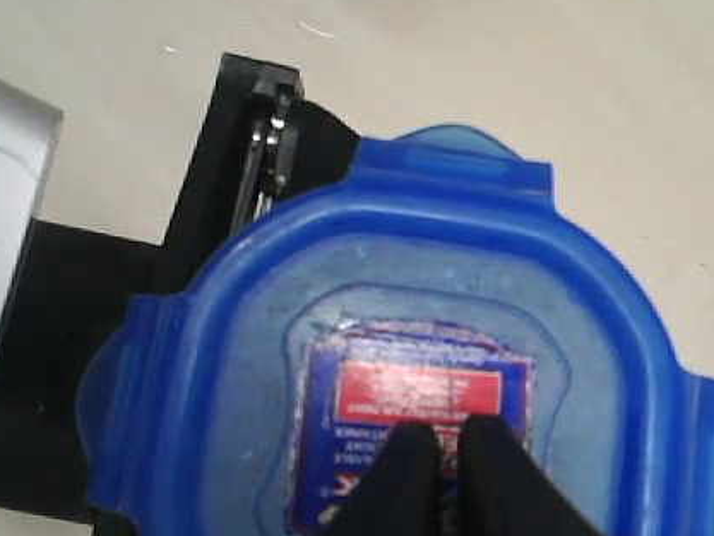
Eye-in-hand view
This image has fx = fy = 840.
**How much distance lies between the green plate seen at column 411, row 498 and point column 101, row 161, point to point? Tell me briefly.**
I can't spot any green plate.

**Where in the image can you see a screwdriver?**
I can't tell, because I don't see any screwdriver.

